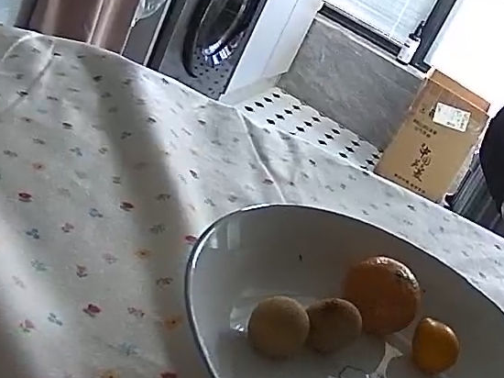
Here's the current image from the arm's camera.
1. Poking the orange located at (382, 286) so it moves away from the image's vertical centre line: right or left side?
left
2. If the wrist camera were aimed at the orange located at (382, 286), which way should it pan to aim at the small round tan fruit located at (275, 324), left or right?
left
